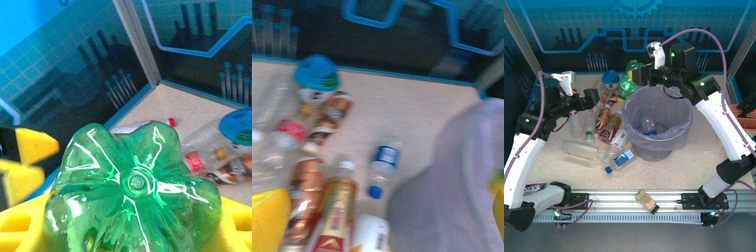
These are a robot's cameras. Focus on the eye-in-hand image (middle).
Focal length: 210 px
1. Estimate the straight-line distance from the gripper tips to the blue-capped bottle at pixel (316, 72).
40.9 cm
